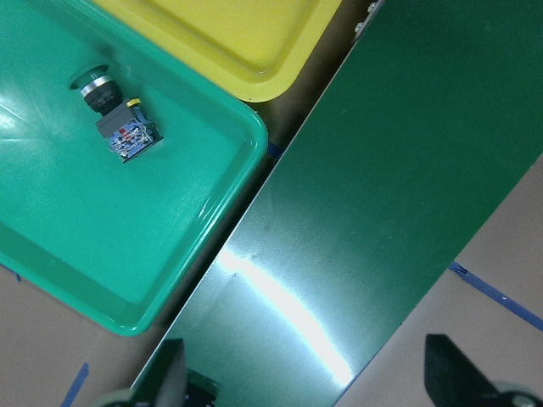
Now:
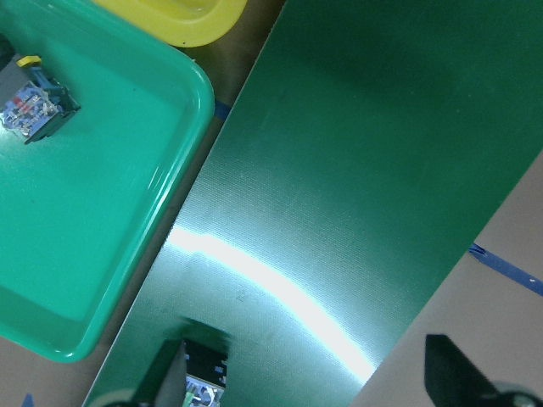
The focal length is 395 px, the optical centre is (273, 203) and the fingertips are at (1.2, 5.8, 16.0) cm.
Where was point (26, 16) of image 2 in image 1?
[131, 68]
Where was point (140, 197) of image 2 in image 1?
[200, 208]
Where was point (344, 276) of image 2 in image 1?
[344, 291]
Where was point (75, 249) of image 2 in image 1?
[143, 246]
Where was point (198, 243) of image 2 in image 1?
[238, 265]
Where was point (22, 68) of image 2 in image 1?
[129, 108]
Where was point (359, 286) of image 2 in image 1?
[354, 298]
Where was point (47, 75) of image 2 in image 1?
[142, 112]
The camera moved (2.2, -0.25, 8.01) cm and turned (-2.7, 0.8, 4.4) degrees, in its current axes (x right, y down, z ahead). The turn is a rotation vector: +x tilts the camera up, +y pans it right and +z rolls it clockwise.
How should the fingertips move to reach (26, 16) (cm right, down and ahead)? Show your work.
In image 1: (131, 68)
Lens distortion: small
Without the rotation = (131, 68) rotated by (2.7, -0.8, -4.4) degrees = (111, 58)
Shift in x = 111 - 26 = 85 px
Pixels from centre = 111 - 273 = -162 px
Depth = (focal length * move right - pixels from centre * move ahead) / shift = (395 * 2.2 - (-162) * 8.01) / 85 = (869 - (-1297.62)) / 85 = 2166.62 / 85 = 25.5 cm
Right of the camera ≈ -16.1 cm
Down from the camera ≈ -12.2 cm
From the fingertips = (right, down, depth) - fingertips = (-16.1, -12.2, 25.5) - (1.2, 5.8, 16.0) = (-17.3, -18.0, 9.5) cm
Between the fingers? no
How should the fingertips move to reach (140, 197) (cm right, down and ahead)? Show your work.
In image 1: (200, 208)
Lens distortion: small
Without the rotation = (200, 208) rotated by (2.7, -0.8, -4.4) degrees = (194, 195)
Shift in x = 194 - 140 = 54 px
Pixels from centre = 194 - 273 = -79 px
Depth = (focal length * move right - pixels from centre * move ahead) / shift = (395 * 2.2 - (-79) * 8.01) / 54 = (869 - (-632.79)) / 54 = 1501.79 / 54 = 27.8 cm
Right of the camera = (x - centre x) * depth / focal length = (140 - 273) * 27.8 / 395 = -9.4 cm
Down from the camera = (y - centre y) * depth / focal length = (197 - 203) * 27.8 / 395 = -0.4 cm
From the fingertips = (right, down, depth) - fingertips = (-9.4, -0.4, 27.8) - (1.2, 5.8, 16.0) = (-10.6, -6.2, 11.8) cm
Between the fingers? no
